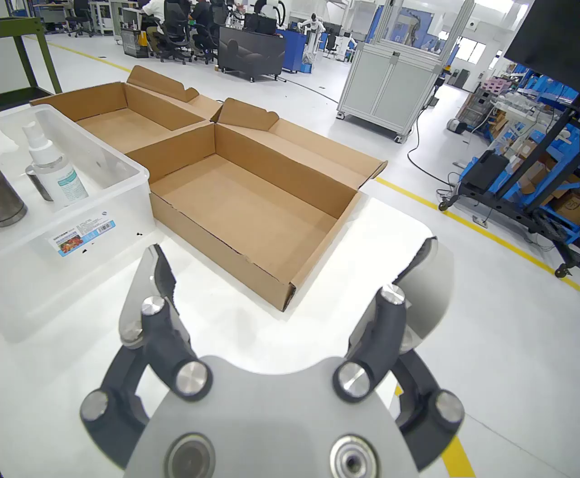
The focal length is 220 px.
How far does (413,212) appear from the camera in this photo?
1.56 m

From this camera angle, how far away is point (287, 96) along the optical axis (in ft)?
9.89

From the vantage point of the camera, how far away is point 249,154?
429 millimetres

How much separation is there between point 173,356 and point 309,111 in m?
3.09

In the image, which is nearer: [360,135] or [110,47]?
[360,135]

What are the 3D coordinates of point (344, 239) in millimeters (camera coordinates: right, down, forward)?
(104, 17, 365)

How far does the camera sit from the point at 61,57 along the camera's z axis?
2750 millimetres

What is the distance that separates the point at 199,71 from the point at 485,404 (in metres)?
4.42

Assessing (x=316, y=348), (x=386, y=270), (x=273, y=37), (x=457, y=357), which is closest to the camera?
(x=316, y=348)

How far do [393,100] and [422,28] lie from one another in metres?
0.81

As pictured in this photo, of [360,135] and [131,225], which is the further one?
[360,135]

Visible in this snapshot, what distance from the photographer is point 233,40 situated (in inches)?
118.94

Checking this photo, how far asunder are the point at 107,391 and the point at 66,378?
0.21 meters

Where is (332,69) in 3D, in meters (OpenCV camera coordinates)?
(1.277, -3.999, 5.235)

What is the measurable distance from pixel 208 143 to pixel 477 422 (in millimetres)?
1263

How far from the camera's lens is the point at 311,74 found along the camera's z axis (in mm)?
4425

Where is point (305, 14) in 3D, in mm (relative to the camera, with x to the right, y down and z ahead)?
(472, -4155, 3939)

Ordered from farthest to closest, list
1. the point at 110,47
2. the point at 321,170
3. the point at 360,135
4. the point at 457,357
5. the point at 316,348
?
1. the point at 110,47
2. the point at 360,135
3. the point at 457,357
4. the point at 321,170
5. the point at 316,348

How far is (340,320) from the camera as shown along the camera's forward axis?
26.7 cm

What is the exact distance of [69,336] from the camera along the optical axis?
21.0cm

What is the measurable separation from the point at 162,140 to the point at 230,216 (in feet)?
0.57

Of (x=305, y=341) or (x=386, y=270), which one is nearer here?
(x=305, y=341)

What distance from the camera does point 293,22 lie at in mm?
4107
